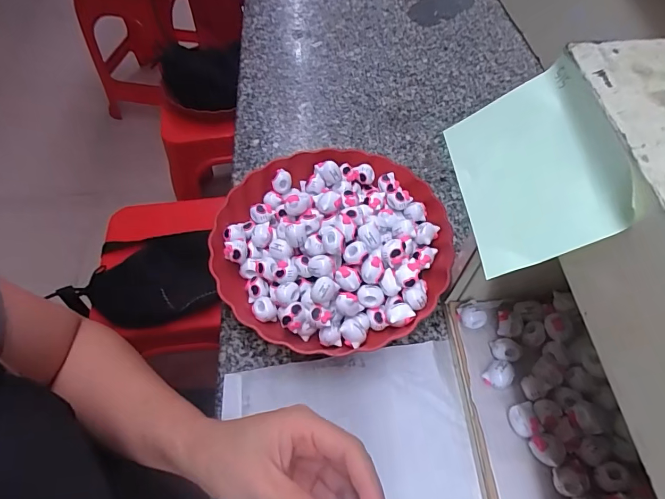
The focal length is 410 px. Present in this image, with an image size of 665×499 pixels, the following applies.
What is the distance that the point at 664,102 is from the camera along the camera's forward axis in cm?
18.2

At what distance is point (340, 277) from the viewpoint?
1.295ft

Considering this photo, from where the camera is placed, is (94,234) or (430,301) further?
(94,234)

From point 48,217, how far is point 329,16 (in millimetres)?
1562

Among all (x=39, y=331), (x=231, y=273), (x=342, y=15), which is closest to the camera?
(x=39, y=331)

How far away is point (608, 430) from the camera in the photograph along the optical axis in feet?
1.129

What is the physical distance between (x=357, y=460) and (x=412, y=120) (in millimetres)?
508

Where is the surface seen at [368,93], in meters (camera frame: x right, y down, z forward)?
(0.058, -0.246, 0.649)

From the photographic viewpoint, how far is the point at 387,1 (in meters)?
0.840

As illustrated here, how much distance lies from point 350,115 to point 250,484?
1.696 ft

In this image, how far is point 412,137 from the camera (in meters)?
0.589

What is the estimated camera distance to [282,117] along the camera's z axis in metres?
0.616

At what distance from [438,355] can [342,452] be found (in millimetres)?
195

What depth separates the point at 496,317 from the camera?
40.3 cm

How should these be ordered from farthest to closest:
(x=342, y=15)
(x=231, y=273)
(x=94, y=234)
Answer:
(x=94, y=234) > (x=342, y=15) > (x=231, y=273)

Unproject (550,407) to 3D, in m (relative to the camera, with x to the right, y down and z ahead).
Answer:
(0.184, 0.134, 0.347)

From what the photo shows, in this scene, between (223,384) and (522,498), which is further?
(223,384)

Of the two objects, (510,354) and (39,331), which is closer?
(39,331)

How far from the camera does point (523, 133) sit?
21.9 cm

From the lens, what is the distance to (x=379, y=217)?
0.449m

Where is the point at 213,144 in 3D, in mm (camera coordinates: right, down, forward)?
(-296, -261, 1025)

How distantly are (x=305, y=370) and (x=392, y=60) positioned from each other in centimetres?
55.2

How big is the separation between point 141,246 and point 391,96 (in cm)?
53.4
